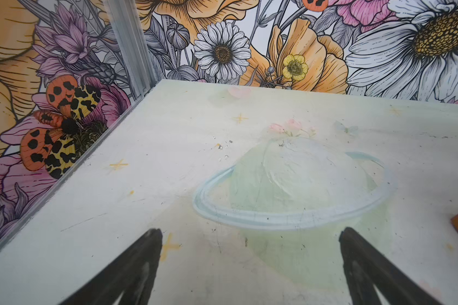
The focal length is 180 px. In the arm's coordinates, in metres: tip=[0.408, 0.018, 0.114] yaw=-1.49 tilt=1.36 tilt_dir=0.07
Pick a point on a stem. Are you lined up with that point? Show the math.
Stem: at (302, 9)
Spot straight below the gripper: (244, 298)
Error right in the image ≈ 0.103 m
Error up in the image ≈ 0.379 m
Image right, in the arm's axes = (cos(yaw), sin(yaw)) = (cos(-1.49), sin(-1.49)) = (0.081, -0.997)
Image up, in the arm's axes = (-sin(yaw), cos(yaw)) = (0.997, 0.081)
Move = error right × image right + error up × image up = 0.103 × (0.081, -0.997) + 0.379 × (0.997, 0.081) = (0.386, -0.072) m
Target = tip + move = (0.408, 0.018) + (0.386, -0.072) = (0.794, -0.054) m
Distance to move = √(0.386² + (-0.072)²) = 0.393 m
Lined up (within 0.02 m)? 0.393 ≥ 0.02, so no
